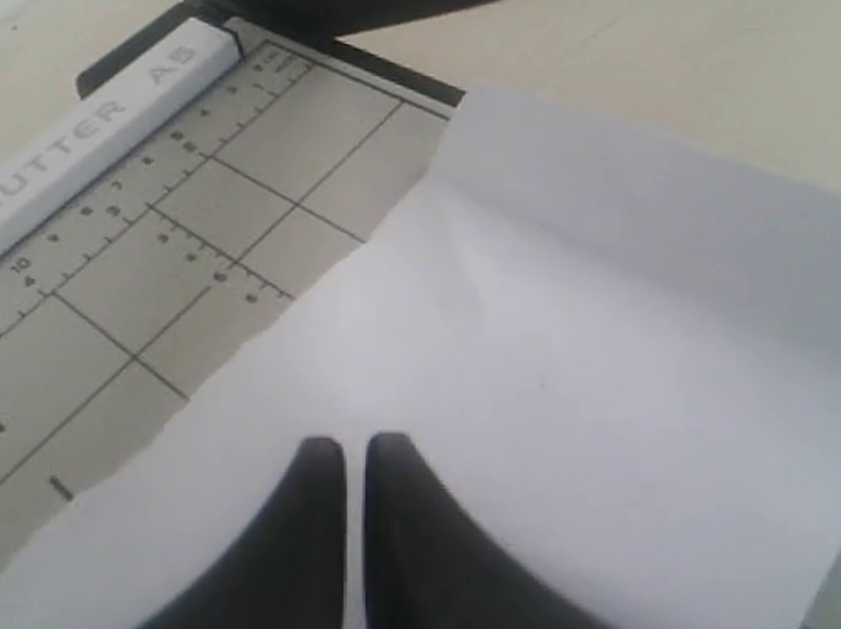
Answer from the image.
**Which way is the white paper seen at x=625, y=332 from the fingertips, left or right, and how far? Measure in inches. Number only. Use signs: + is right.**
+2.1

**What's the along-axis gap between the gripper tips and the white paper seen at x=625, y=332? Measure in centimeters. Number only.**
3.8

